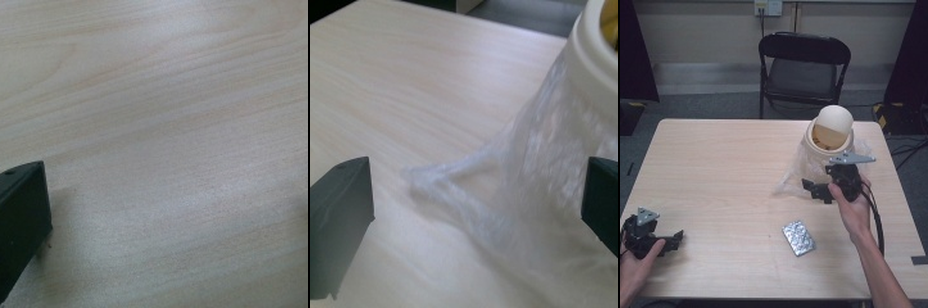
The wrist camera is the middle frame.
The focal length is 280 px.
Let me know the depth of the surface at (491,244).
0.224 m
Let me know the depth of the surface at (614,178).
0.082 m
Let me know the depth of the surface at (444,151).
0.289 m
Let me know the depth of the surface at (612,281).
0.199 m
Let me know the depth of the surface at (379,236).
0.234 m
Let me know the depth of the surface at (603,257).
0.207 m
